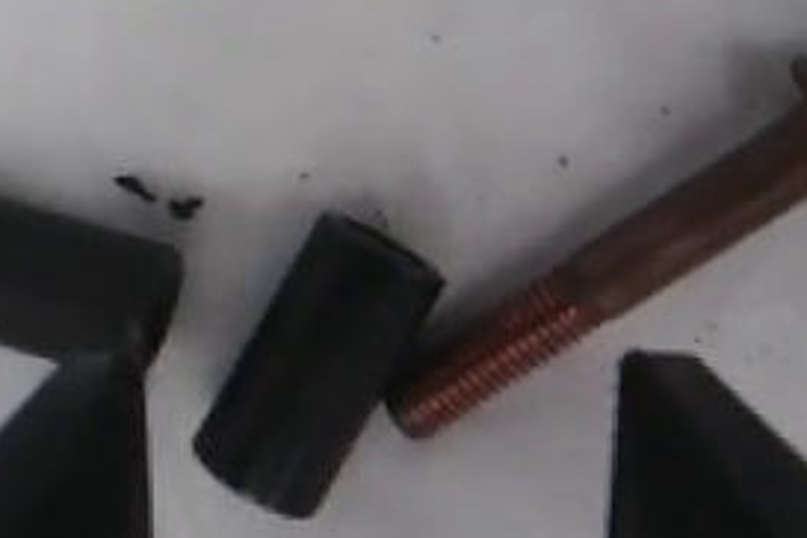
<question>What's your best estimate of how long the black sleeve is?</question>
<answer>3.3 centimetres.</answer>
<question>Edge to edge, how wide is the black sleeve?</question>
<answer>1.7 centimetres.</answer>
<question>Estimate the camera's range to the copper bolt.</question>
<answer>17.1 centimetres.</answer>
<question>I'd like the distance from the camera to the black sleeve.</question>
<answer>16.9 centimetres.</answer>
